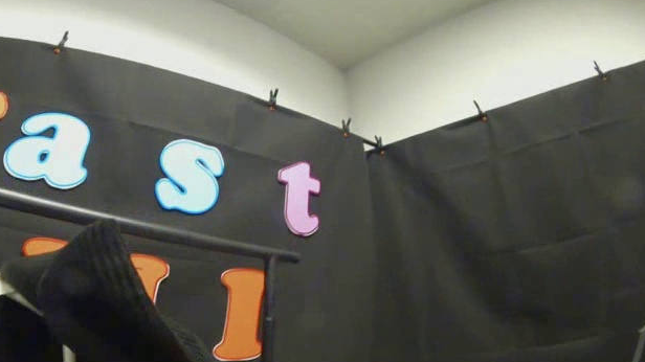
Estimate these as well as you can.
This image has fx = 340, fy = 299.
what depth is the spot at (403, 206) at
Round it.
142 cm
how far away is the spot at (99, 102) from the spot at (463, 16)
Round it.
246 cm
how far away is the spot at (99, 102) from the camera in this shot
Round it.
82 cm
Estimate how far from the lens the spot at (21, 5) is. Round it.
94 cm
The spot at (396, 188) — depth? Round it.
148 cm
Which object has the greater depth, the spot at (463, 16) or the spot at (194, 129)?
The spot at (463, 16)
